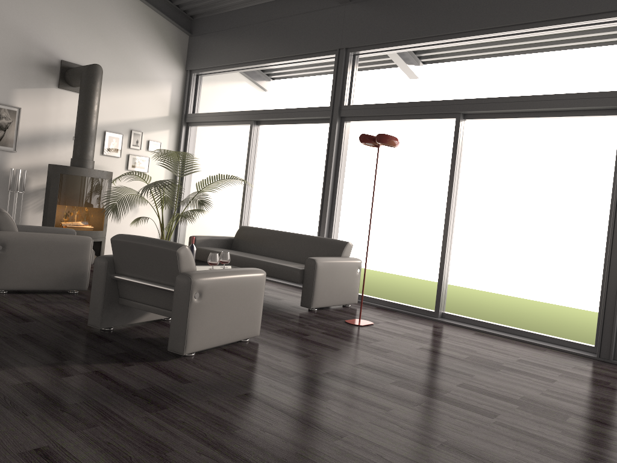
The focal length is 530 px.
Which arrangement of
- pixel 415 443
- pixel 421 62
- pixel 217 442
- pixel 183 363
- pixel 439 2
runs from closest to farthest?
1. pixel 217 442
2. pixel 415 443
3. pixel 183 363
4. pixel 439 2
5. pixel 421 62

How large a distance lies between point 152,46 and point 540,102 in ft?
19.1

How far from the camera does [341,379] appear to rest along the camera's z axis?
3.31m

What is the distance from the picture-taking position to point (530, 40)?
6.84m

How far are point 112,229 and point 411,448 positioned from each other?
6632mm

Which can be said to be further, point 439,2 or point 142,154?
point 142,154

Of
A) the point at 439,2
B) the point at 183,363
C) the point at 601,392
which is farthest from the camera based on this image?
the point at 439,2

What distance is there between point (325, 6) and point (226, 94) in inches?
123

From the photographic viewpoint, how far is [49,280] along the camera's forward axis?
485 cm

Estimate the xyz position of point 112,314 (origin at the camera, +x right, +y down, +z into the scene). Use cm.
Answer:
(-140, 74, 382)

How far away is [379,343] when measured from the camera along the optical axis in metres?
4.34

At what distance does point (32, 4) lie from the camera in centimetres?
693

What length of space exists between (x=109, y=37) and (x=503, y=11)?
5.43 meters

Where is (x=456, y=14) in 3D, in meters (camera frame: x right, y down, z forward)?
(1.58, -2.10, 5.70)

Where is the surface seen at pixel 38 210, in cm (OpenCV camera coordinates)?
(-364, -1, 720)

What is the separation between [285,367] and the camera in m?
3.43

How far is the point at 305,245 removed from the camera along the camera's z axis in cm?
628

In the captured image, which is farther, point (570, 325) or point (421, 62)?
point (421, 62)

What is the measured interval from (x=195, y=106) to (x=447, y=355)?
6195 mm

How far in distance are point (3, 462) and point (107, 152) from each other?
647 cm

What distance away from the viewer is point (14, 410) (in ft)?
7.77

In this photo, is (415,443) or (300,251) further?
(300,251)

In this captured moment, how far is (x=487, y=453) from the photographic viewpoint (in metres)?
2.45
